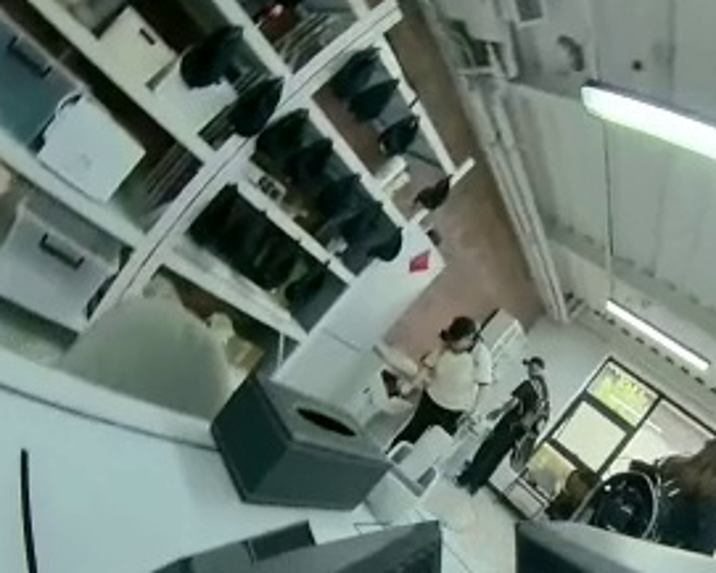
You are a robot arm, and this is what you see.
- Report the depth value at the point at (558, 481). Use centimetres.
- 424.7 cm.
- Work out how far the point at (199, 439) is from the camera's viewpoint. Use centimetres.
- 47.6 cm.
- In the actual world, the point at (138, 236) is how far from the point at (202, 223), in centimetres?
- 26.8 cm.
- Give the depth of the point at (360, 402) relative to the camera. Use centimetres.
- 331.0 cm.
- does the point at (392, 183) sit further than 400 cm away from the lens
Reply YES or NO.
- NO.
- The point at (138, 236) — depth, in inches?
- 66.3 in.
